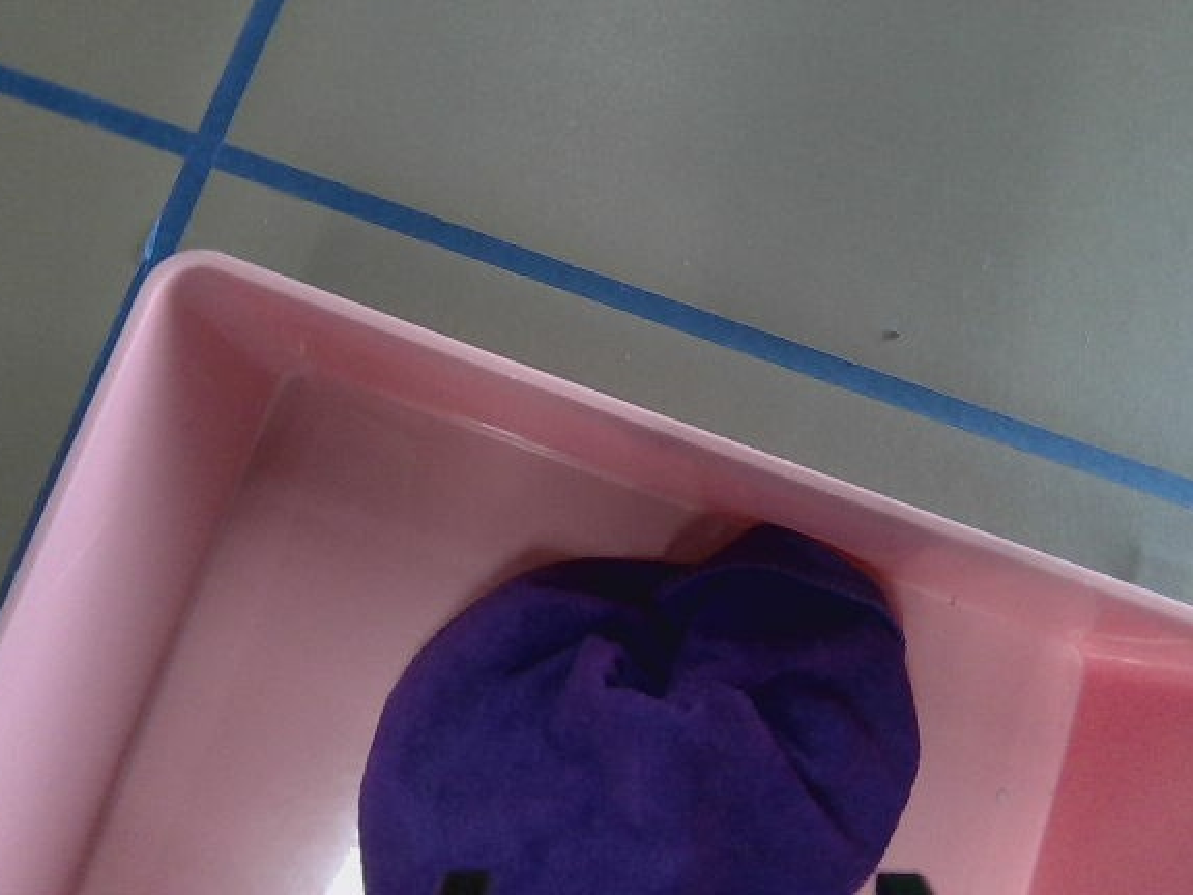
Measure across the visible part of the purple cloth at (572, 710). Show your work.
True size ≈ 17.4 cm
Edge pixels: (386, 710), (912, 710)
Size in pixels = 912 - 386 = 526 px
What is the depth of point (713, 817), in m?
0.288
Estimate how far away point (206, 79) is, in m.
0.354
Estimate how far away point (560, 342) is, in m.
0.350
